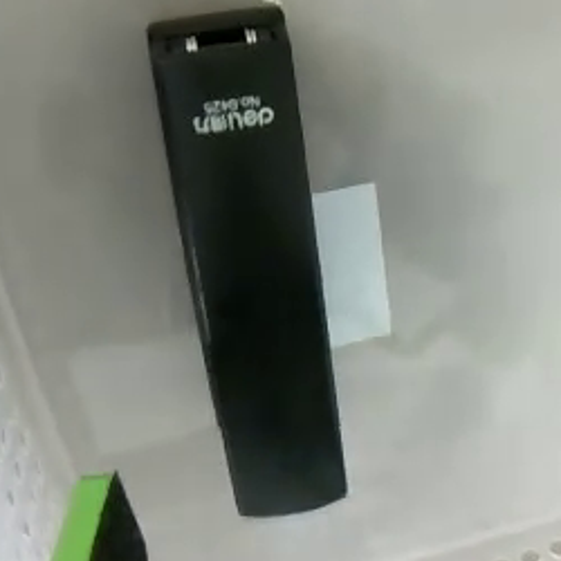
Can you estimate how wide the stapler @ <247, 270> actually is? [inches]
1.2
